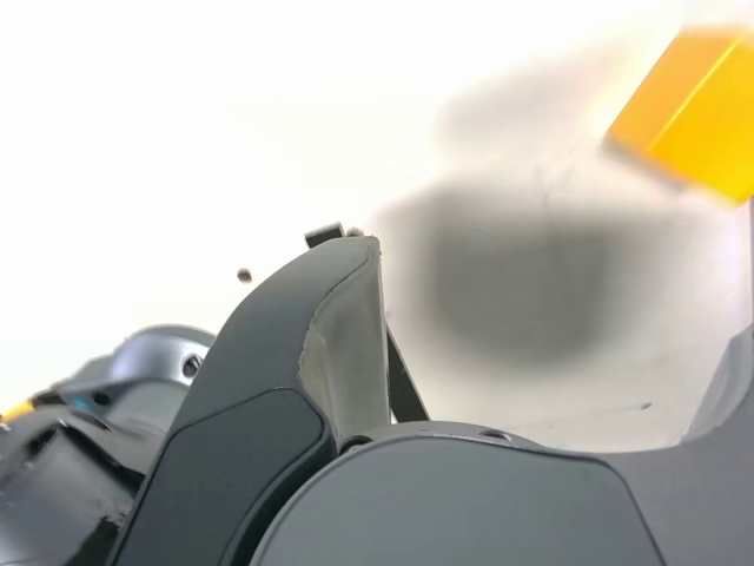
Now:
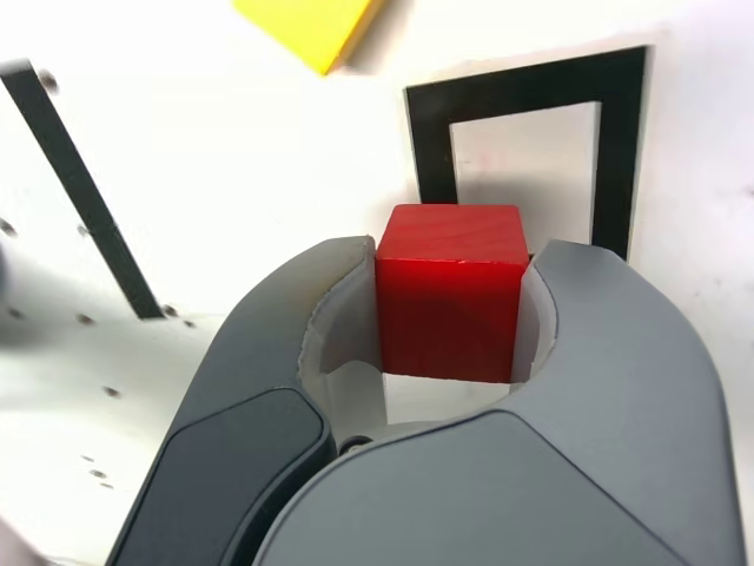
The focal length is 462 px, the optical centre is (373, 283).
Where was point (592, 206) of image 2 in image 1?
out of view
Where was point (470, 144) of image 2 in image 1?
out of view
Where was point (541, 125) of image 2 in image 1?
out of view
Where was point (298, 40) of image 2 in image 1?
[720, 177]
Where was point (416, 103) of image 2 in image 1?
out of view
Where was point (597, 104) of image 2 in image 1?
out of view
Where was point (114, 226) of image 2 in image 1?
[400, 360]
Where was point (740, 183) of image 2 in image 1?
out of view
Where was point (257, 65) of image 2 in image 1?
[587, 190]
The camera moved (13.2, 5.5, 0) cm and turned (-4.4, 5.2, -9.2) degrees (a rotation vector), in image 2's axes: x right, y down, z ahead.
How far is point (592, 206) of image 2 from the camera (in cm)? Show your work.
In image 1: out of view, so can't triangulate
Depth by eye ≈ 21.5 cm
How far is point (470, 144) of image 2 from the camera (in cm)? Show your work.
In image 1: out of view, so can't triangulate
Depth by eye ≈ 20.8 cm
